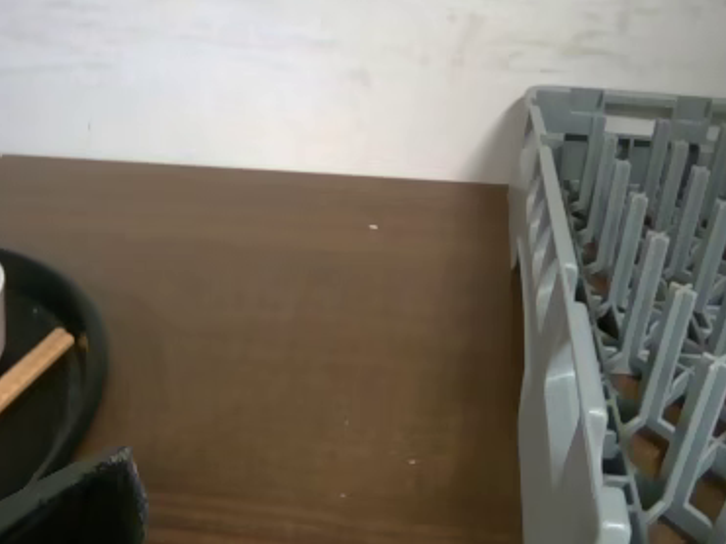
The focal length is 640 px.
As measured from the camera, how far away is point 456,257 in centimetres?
49.2

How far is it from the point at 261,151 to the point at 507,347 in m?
0.34

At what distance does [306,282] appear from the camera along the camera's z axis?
46.5 cm

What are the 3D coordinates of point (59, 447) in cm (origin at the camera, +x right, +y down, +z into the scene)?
(-14.3, 8.3, 32.5)

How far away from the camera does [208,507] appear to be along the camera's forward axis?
303 millimetres

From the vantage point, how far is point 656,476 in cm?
29.7

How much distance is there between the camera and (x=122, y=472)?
0.10 meters

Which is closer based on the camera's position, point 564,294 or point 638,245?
point 564,294

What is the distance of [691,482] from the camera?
268 millimetres

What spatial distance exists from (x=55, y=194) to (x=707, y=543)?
56.5 centimetres

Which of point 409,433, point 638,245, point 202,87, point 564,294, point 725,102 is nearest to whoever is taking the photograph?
point 564,294

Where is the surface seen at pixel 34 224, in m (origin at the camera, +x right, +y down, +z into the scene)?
(-0.263, -0.039, 0.545)

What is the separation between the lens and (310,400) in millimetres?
361

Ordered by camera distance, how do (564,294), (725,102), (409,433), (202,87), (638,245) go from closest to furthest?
(564,294) < (409,433) < (638,245) < (725,102) < (202,87)

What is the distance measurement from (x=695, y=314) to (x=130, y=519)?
1.320ft

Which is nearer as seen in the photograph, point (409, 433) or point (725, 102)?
point (409, 433)

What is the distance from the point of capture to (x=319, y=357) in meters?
0.39

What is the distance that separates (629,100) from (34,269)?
48.9 cm

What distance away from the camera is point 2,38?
1.989 feet

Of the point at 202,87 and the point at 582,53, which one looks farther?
the point at 202,87

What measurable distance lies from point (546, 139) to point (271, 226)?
0.24 metres

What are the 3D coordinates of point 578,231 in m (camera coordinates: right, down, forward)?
(0.171, -0.032, 0.485)

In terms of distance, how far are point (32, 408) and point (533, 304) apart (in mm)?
270
